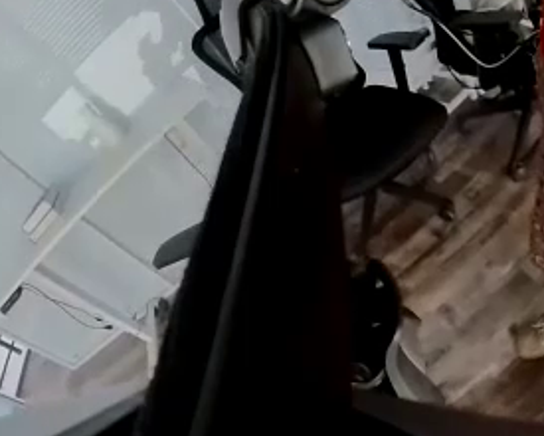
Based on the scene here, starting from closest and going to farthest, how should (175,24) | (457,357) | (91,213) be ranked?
(457,357) → (175,24) → (91,213)

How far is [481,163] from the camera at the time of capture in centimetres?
119.2

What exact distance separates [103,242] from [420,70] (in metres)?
2.021

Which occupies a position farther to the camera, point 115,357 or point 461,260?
point 115,357

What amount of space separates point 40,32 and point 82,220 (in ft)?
3.071

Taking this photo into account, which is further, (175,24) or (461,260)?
(175,24)

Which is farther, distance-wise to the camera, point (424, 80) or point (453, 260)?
point (424, 80)

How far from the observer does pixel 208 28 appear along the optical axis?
3.389ft

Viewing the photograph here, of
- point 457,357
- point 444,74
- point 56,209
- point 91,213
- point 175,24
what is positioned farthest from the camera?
point 444,74

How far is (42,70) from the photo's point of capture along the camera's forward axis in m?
1.022

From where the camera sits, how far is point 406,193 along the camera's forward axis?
3.910 feet

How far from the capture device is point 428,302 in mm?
993

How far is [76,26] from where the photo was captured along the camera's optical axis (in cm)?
100.6

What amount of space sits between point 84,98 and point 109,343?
5.628 feet

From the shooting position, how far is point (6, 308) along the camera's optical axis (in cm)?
86.5

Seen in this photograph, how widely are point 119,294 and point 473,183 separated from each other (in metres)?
1.935

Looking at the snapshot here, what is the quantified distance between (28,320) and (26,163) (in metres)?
1.118

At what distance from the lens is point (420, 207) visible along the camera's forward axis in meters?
1.254

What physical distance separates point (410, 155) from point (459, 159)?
56.1cm

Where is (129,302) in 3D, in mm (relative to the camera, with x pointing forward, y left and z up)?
(1697, 889, -531)

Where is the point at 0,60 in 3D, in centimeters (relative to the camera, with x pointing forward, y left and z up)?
(91.9, 115.6, 73.1)

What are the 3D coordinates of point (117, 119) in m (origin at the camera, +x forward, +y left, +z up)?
(1.256, 0.709, 0.473)

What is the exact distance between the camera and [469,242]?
3.382 feet
